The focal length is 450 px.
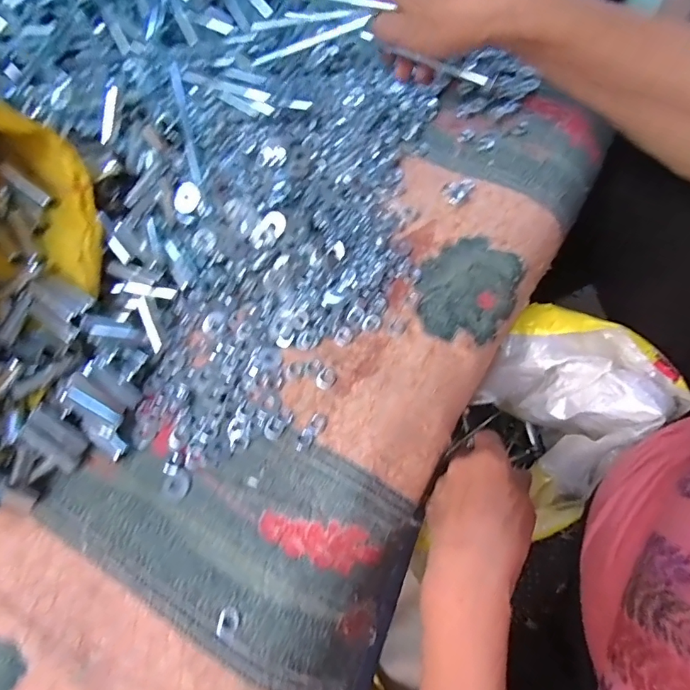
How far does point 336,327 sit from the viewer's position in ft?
1.16

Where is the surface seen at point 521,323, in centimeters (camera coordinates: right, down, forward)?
(16.7, -2.1, 42.2)

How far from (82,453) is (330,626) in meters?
0.21

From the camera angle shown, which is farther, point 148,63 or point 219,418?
point 148,63

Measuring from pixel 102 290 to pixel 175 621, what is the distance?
9.63 inches

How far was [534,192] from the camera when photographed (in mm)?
382

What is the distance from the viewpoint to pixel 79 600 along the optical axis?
27.9 cm

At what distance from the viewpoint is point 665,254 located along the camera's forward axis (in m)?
0.51

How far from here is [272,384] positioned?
1.114ft

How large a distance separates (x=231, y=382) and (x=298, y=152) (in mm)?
209

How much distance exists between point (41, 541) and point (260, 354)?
7.57 inches

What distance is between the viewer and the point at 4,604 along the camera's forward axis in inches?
11.02

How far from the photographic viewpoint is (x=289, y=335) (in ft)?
1.16

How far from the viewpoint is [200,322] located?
1.184 feet

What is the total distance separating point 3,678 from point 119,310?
0.801 ft

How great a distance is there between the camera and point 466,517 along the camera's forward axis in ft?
0.94

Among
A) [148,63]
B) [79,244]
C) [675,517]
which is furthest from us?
[148,63]

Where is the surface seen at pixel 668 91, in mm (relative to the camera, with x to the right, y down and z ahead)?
(209, -163, 288)

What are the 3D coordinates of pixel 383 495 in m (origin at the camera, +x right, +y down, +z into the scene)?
(0.027, 0.104, 0.311)

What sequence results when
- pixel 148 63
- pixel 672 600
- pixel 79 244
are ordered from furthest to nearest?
pixel 148 63 → pixel 79 244 → pixel 672 600

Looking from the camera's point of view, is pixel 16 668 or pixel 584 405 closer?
pixel 16 668

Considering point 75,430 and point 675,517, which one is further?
point 75,430

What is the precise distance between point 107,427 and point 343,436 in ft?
0.55
